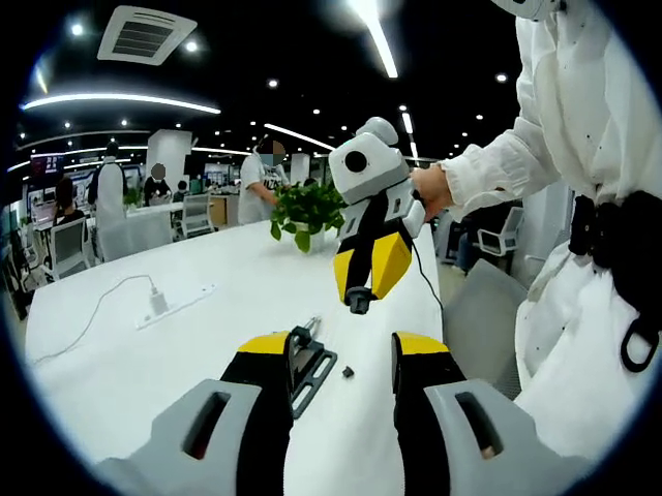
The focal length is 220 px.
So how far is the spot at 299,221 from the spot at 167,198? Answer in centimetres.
Approximately 394.5 cm.

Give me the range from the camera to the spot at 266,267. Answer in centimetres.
Somewhere near 73.4 cm.

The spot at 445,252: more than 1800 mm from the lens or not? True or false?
true

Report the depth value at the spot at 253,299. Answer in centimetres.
It's 51.4 cm away.

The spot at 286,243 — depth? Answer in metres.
About 1.036 m from the camera.

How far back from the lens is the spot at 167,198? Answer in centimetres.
About 315.7 cm.

